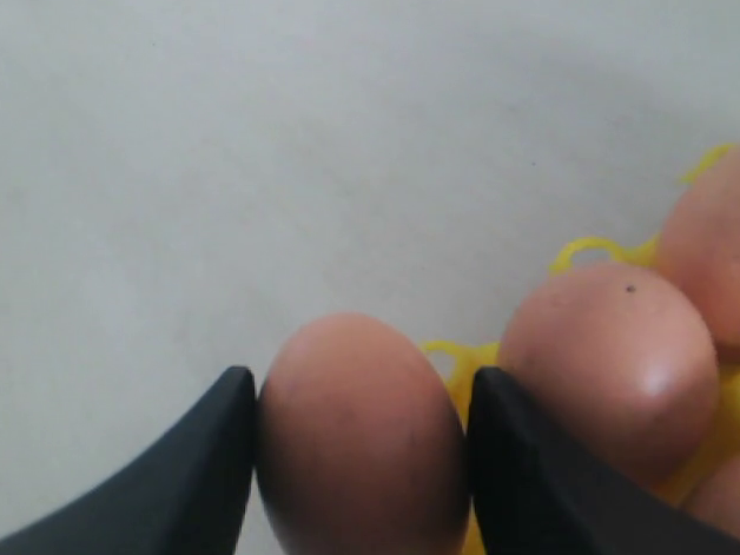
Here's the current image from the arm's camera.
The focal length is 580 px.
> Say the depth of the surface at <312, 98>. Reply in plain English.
Estimated at 12.0in.
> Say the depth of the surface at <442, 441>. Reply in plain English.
Estimated at 4.0in.
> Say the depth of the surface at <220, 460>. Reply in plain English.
Estimated at 3.7in.
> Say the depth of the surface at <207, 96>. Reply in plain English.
Estimated at 12.9in.
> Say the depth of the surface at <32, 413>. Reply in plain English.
Estimated at 8.7in.
